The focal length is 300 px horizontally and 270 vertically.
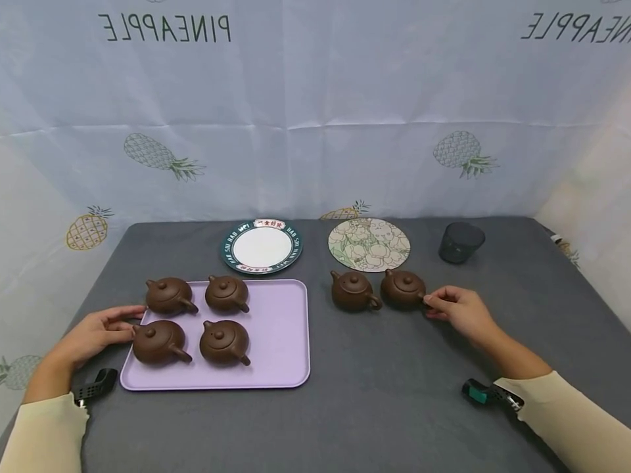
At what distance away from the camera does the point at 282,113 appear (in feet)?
1.73

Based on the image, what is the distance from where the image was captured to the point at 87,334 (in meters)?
0.46

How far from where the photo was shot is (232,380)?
0.47 metres

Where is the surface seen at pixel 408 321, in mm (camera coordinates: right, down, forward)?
(169, 171, 562)

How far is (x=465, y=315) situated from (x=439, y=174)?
14.00 inches

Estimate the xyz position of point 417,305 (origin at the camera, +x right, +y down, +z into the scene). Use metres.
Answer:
(0.186, 0.139, 0.564)

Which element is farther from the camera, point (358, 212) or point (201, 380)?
point (358, 212)

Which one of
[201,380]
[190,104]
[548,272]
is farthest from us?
[548,272]

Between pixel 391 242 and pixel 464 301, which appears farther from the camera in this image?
pixel 391 242

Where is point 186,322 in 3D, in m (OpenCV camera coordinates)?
(-0.242, 0.179, 0.551)

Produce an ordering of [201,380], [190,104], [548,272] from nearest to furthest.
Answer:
1. [201,380]
2. [190,104]
3. [548,272]

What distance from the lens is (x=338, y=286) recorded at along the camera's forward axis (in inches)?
22.13

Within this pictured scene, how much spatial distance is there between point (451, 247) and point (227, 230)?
494 mm

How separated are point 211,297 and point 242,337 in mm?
107

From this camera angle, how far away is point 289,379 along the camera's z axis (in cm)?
46.9

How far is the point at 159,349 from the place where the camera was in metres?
0.46

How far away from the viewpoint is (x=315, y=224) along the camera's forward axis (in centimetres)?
75.2

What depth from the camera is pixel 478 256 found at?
2.228 ft

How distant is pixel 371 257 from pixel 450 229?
16.9 cm

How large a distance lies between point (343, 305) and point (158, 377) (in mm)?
336

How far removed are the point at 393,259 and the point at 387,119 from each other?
31.3cm

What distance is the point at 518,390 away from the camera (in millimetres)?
418

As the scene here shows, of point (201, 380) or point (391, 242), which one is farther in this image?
point (391, 242)
